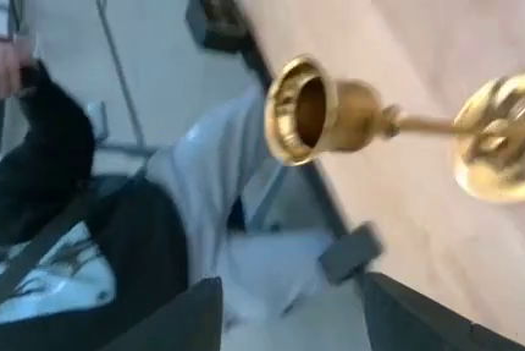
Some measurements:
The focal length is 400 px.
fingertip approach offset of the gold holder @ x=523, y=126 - 11.9 centimetres
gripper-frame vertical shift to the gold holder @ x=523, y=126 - up 3.1 centimetres
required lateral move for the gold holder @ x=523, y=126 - right
